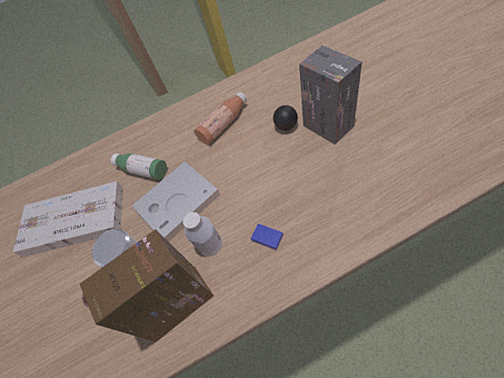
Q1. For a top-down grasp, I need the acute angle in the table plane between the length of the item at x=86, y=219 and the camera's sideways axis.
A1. about 10 deg

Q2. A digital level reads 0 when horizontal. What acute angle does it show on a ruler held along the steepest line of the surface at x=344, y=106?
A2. about 90 deg

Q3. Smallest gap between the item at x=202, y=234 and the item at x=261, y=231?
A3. about 5.8 centimetres

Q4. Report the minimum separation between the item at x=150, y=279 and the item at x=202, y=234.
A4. about 2.8 centimetres

